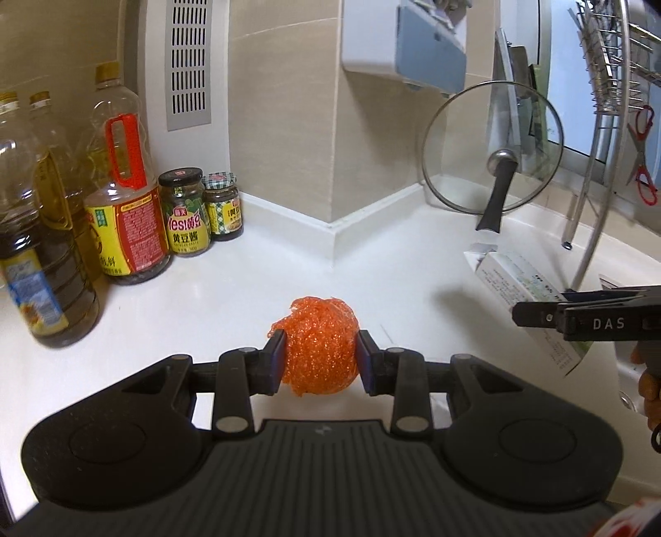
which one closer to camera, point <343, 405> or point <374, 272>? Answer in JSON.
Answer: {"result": "point <343, 405>"}
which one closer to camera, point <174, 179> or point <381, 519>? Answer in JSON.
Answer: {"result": "point <381, 519>"}
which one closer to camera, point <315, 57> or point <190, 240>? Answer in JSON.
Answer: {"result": "point <315, 57>"}
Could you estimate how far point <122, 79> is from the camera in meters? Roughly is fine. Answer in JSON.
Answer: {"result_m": 0.28}
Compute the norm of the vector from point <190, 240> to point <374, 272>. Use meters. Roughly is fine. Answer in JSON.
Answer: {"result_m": 0.27}
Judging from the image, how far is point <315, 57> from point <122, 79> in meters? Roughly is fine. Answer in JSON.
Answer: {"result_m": 0.25}
